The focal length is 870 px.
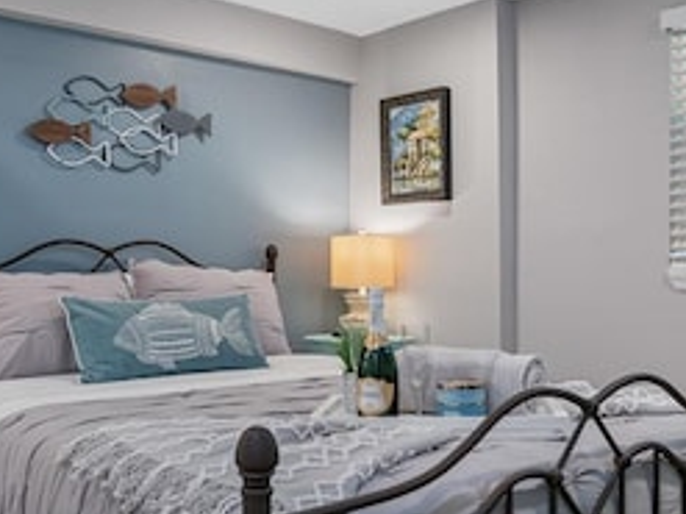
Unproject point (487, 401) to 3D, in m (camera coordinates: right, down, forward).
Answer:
(0.39, 0.39, 2.36)

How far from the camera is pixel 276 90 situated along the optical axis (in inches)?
179

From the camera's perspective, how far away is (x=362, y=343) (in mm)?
2366

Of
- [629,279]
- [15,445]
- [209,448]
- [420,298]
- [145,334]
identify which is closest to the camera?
[209,448]

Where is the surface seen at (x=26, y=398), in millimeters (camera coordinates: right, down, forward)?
(-964, 431, 2599)

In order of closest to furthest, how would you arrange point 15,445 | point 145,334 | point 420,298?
point 15,445 < point 145,334 < point 420,298

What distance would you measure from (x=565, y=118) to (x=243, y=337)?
177cm

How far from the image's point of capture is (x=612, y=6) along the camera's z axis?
12.3 feet

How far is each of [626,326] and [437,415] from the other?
165 cm

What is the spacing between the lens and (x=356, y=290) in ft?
15.0

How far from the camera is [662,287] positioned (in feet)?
11.7

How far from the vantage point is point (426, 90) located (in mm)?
4399

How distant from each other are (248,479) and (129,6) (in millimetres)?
3001

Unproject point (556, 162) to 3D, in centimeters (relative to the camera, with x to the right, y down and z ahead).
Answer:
(96, -42, 396)

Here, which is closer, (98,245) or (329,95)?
(98,245)

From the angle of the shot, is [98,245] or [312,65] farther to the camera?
[312,65]

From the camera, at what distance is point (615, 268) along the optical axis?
3.72 metres

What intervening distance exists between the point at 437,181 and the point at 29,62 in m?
1.98

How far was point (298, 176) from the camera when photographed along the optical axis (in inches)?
182

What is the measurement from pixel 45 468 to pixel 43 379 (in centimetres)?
106

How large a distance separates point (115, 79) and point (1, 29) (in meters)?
0.54

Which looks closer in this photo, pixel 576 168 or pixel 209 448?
pixel 209 448

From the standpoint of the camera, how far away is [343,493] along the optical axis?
60.0 inches
